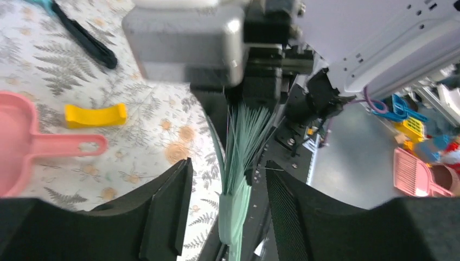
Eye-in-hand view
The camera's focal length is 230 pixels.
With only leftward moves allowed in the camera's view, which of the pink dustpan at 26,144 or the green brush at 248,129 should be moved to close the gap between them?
The green brush.

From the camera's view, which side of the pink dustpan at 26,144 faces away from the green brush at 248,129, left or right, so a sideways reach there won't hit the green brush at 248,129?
Left.

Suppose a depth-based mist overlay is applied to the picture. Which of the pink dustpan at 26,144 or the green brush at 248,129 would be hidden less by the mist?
The green brush.

